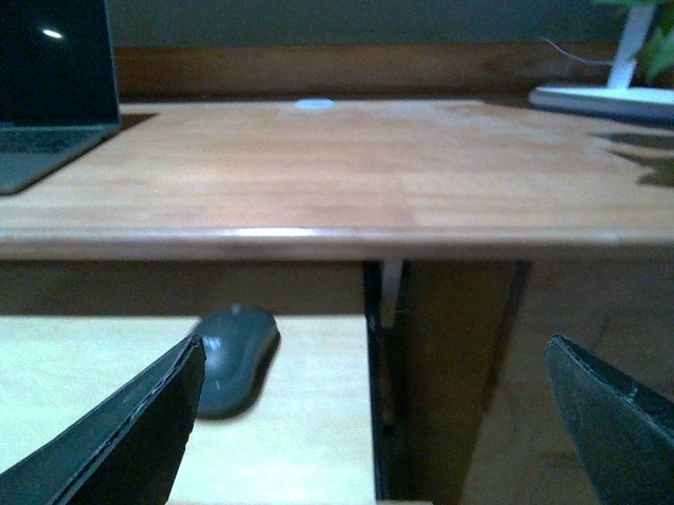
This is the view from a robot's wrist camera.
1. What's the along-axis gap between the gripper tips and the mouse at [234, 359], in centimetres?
About 12 centimetres along the axis.
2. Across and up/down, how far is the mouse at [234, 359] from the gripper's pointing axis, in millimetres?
Go 73 millimetres left and 117 millimetres down.
